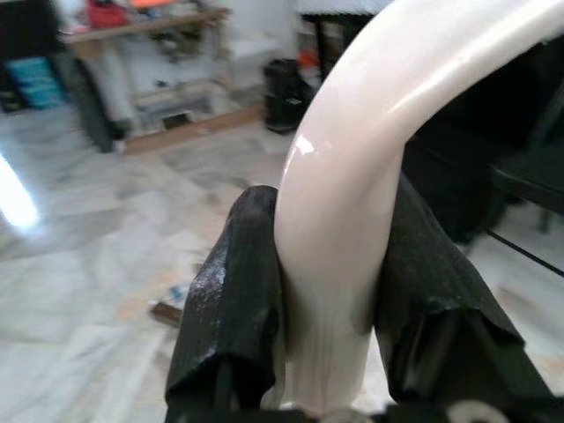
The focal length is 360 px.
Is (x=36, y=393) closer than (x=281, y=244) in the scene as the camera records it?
No

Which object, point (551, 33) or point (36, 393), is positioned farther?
point (36, 393)

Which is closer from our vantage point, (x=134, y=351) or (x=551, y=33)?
(x=551, y=33)

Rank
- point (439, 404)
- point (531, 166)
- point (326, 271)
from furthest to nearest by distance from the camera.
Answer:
1. point (531, 166)
2. point (439, 404)
3. point (326, 271)

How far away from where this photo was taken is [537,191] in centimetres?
82.3

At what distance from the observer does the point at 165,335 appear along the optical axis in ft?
3.248

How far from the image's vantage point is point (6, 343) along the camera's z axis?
104.3 centimetres

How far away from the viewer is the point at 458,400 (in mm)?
83

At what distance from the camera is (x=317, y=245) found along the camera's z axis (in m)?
0.061

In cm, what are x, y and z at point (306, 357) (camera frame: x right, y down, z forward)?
(0.5, 3.3, 7.7)

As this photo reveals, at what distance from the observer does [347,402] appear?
0.092 m

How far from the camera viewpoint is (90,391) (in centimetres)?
88.1

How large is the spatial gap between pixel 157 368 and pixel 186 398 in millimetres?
959

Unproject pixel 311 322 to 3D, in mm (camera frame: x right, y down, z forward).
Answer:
(5, 23, 70)

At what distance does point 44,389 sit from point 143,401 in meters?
0.279

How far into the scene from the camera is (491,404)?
0.256ft

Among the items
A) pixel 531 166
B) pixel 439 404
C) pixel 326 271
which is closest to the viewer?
pixel 326 271

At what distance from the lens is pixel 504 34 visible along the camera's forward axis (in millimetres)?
72

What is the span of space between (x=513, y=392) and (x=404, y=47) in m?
0.079

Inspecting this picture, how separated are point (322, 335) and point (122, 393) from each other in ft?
3.265

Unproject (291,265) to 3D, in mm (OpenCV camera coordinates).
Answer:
(1, 11, 64)

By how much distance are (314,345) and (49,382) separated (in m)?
1.131
